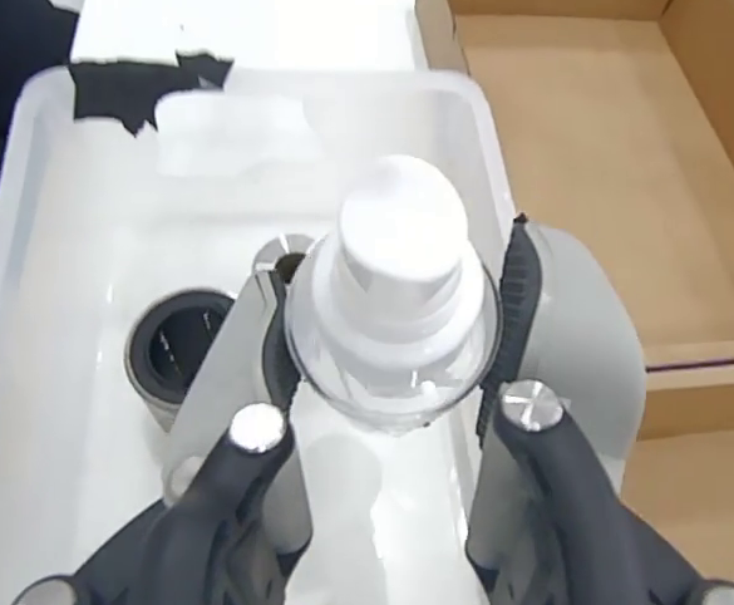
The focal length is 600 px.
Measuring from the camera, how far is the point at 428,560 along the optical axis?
0.267 m

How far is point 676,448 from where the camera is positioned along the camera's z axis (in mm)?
294

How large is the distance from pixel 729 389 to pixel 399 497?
15.5 centimetres

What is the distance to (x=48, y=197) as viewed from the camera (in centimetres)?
27.1

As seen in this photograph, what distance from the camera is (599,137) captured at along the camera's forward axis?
39.1 cm

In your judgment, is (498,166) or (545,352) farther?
(498,166)

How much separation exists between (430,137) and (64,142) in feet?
0.549

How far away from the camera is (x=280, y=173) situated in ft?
1.028

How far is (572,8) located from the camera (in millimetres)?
443

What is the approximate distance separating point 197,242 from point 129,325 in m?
0.056

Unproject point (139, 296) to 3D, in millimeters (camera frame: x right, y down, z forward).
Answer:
(-116, -3, 316)

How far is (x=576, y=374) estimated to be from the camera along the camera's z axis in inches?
4.07

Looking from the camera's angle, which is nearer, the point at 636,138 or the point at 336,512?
the point at 336,512

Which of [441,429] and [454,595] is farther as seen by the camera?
[441,429]

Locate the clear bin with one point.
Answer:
[15,180]

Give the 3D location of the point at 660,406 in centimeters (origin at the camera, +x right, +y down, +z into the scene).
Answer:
(12.8, 4.6, 25.7)

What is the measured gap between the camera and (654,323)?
0.326 m

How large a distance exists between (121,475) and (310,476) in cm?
8.2
